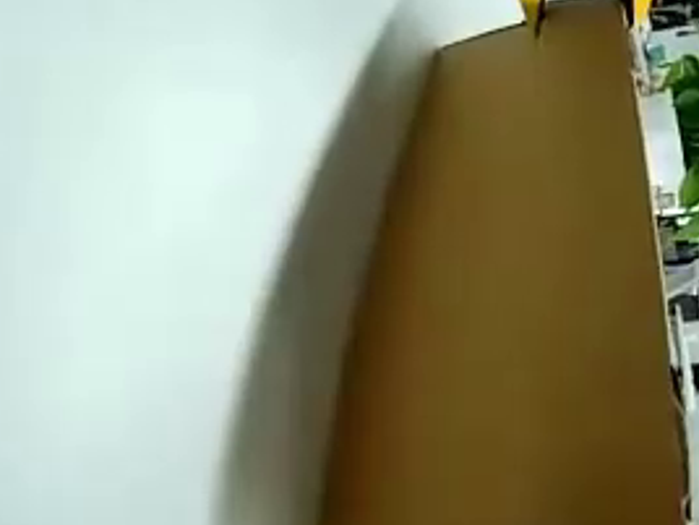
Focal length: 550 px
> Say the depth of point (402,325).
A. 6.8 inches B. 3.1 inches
A. 6.8 inches
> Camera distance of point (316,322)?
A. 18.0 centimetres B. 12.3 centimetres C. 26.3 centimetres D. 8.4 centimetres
A. 18.0 centimetres
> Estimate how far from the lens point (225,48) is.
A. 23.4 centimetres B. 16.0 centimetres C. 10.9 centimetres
B. 16.0 centimetres
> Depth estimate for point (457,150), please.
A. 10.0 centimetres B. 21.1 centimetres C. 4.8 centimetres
B. 21.1 centimetres
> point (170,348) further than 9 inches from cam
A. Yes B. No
B. No
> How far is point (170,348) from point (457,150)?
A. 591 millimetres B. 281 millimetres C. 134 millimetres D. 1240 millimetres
C. 134 millimetres
